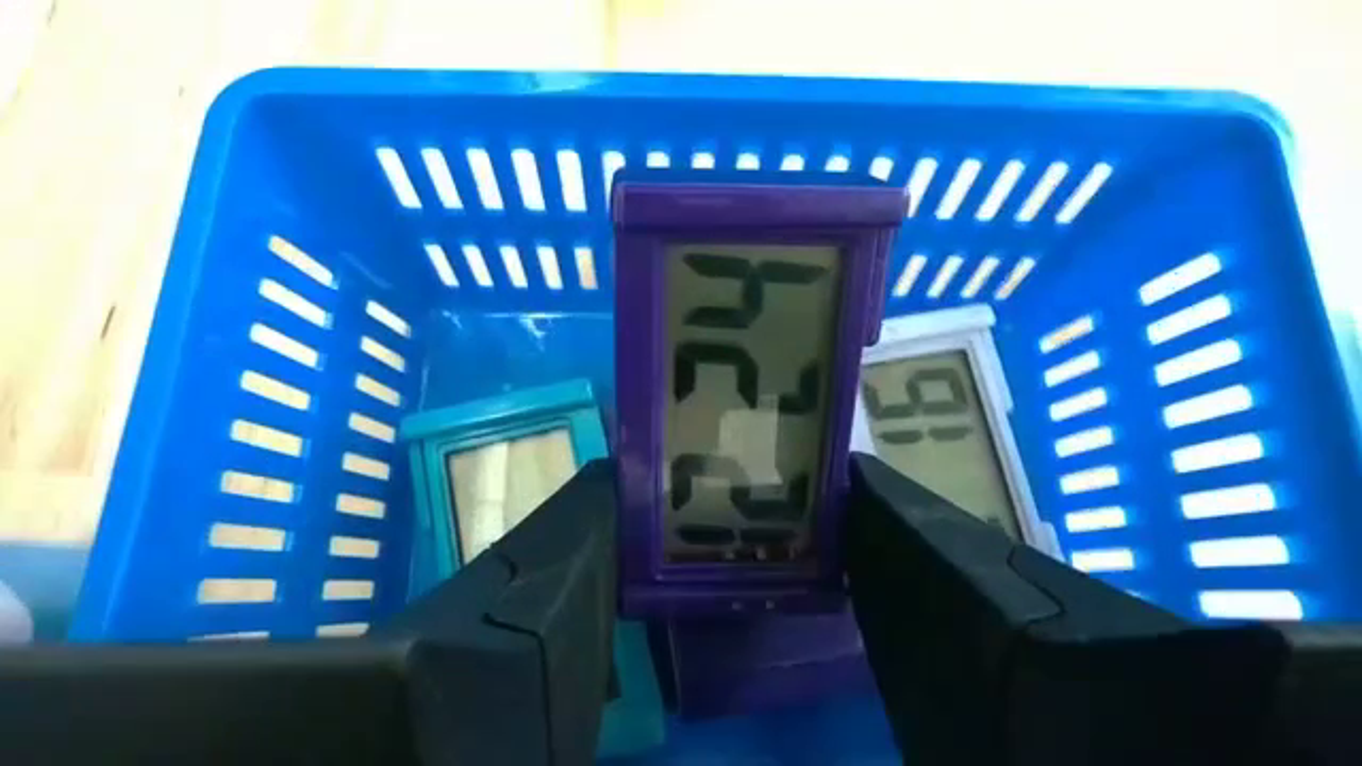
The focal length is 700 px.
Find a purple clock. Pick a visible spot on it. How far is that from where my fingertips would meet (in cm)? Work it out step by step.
Where the fingertips would meet: at (745, 495), depth ≈ 10.9 cm
Purple clock: at (750, 247), depth ≈ 8.1 cm
Forward = object depth − fingertip depth = 8.1 − 10.9 = -2.8 cm
Right of the fingertips ≈ -0.2 cm
Down from the fingertips ≈ -3.3 cm
Total distance = √(forward² + right² + down²) = √((-2.8)² + (-0.2)² + (-3.3)²) = 4.3 cm
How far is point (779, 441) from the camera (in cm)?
9.0
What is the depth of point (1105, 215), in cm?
11.6
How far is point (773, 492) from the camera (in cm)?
9.2
